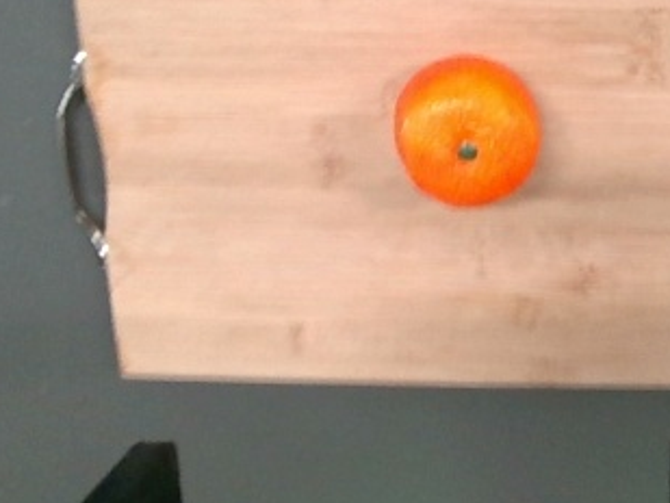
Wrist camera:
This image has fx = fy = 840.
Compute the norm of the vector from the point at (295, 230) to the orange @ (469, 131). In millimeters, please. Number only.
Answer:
125
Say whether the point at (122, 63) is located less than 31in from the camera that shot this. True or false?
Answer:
True
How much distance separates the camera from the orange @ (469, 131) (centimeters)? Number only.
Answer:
35.6
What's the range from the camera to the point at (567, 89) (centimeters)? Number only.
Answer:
39.4
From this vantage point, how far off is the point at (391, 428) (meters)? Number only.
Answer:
0.496
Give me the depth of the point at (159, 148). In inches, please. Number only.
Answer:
17.4
